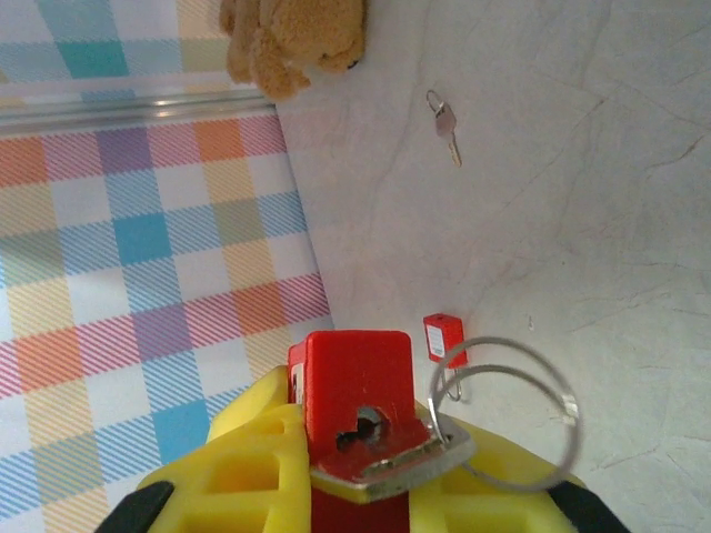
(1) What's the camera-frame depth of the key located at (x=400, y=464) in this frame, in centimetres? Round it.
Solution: Depth: 7 centimetres.
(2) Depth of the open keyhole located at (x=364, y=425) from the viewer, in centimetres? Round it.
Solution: 8 centimetres, roughly.
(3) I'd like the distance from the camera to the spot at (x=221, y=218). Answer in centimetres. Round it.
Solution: Roughly 84 centimetres from the viewpoint.
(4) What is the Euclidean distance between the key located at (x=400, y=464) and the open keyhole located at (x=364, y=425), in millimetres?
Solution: Close to 13 millimetres.
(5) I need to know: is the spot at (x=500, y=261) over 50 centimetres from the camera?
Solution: Nope.
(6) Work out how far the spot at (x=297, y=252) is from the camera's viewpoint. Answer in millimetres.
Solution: 869 millimetres or so.
